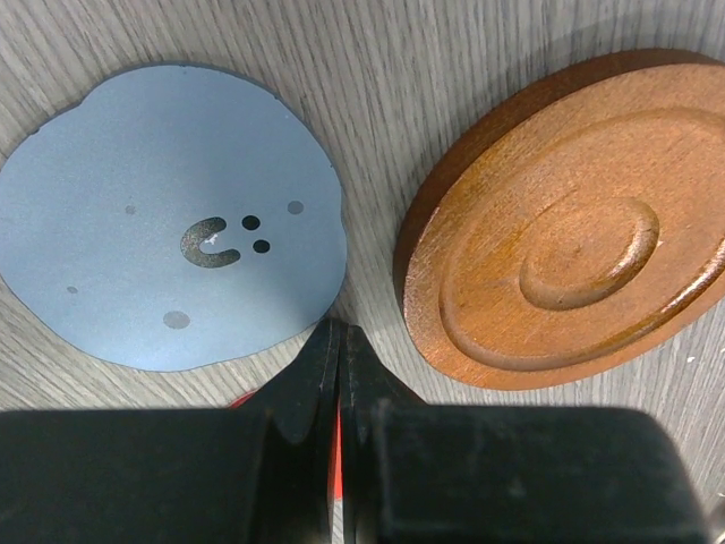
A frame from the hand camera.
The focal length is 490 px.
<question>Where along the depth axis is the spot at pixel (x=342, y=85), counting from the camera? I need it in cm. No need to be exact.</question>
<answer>Roughly 10 cm.</answer>
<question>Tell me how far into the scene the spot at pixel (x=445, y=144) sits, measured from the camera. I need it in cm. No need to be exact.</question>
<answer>Estimated at 12 cm.</answer>
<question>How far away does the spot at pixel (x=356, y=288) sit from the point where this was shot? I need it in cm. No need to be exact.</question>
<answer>Around 14 cm.</answer>
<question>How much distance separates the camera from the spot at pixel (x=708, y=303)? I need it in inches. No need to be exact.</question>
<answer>I'd say 6 in.</answer>
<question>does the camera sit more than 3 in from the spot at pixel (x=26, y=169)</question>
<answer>yep</answer>
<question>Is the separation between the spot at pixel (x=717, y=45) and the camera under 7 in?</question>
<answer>yep</answer>
